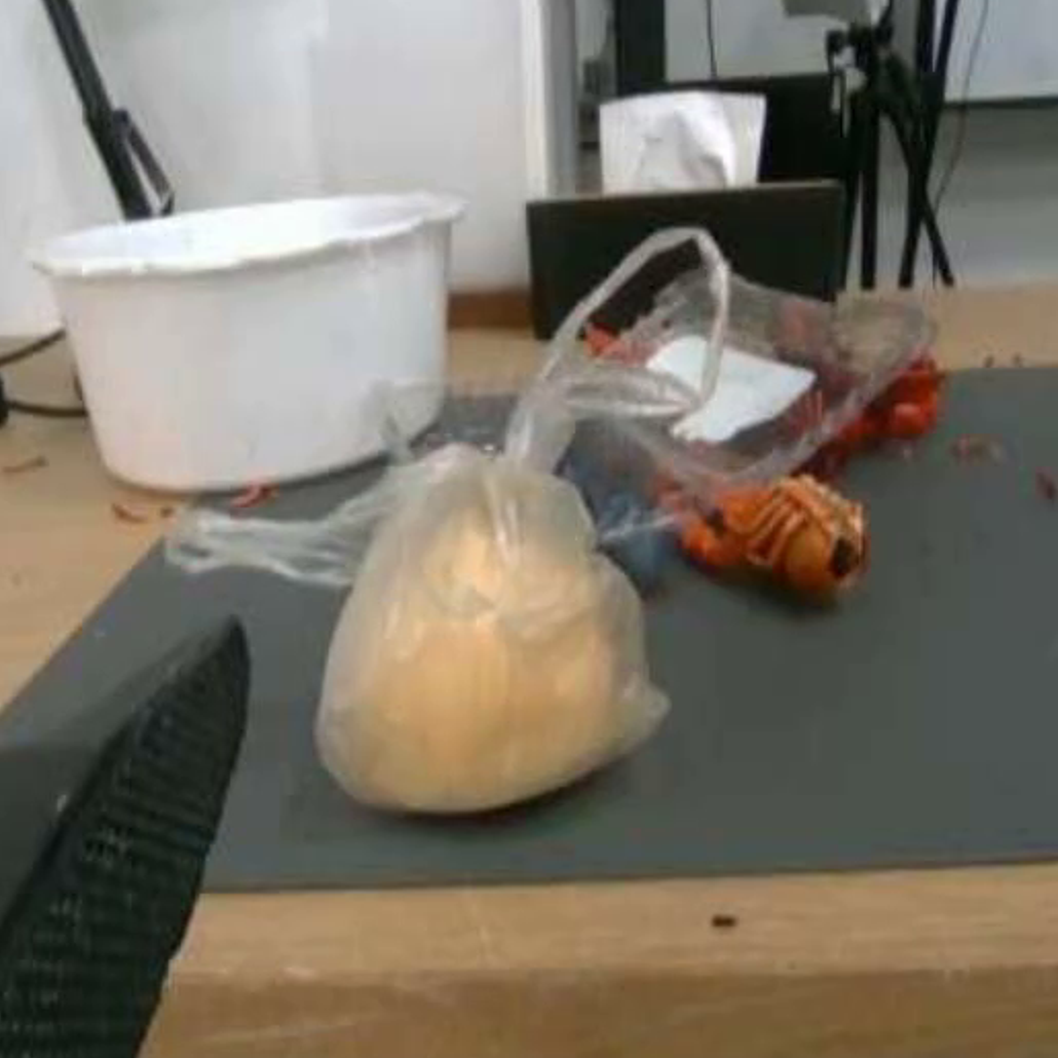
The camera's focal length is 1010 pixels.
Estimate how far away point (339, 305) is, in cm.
48.5
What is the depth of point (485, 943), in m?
0.236
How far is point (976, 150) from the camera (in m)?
2.661
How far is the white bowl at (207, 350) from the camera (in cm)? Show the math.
True span ≈ 18.5 cm
Opposite edges: (76, 367), (445, 321)
Span in the image = √((445 − 76)² + (367 − 321)²) = 372 px
Distance from the camera = focal length × true span / span in the image = 1010 × 18.5 / 372 = 50.2 cm
